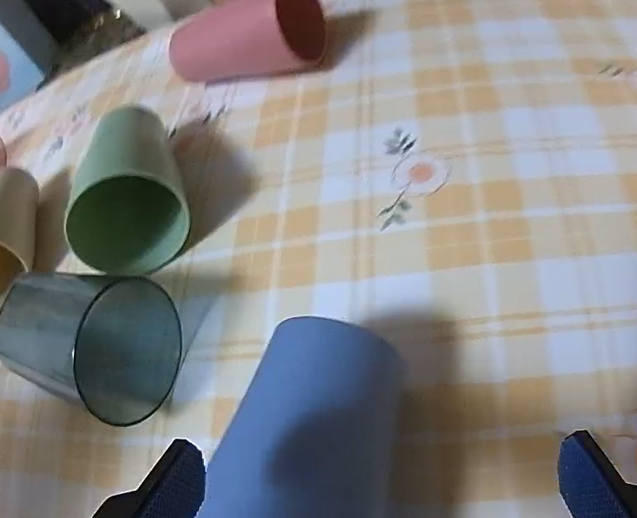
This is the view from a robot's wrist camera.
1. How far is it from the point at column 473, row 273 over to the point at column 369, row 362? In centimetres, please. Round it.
8 centimetres.
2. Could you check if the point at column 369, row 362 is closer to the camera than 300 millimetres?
Yes.
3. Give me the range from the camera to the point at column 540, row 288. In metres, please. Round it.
0.19 metres.
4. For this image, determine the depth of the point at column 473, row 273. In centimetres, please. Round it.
21 centimetres.
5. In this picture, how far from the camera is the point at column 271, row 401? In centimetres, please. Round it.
15 centimetres.
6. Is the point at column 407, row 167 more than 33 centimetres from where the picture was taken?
No.
